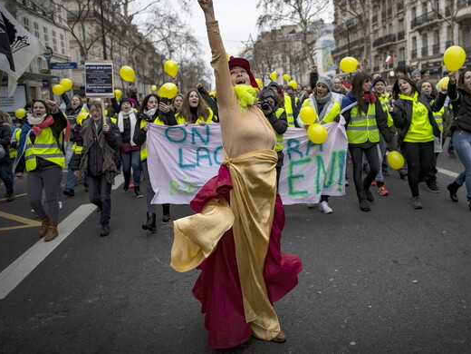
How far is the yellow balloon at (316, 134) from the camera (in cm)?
603.5
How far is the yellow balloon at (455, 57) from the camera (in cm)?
534.0
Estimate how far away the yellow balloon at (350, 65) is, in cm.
681.2
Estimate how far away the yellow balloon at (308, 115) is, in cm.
594.5
